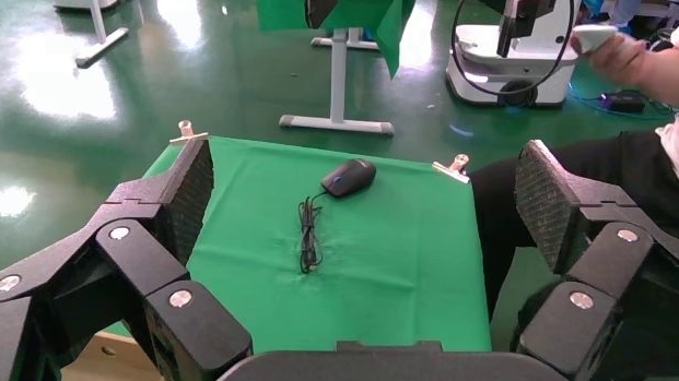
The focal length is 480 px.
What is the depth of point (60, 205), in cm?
174.9
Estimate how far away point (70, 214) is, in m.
1.718
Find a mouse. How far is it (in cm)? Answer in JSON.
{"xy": [352, 176], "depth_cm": 81.9}
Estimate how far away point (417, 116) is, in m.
2.347
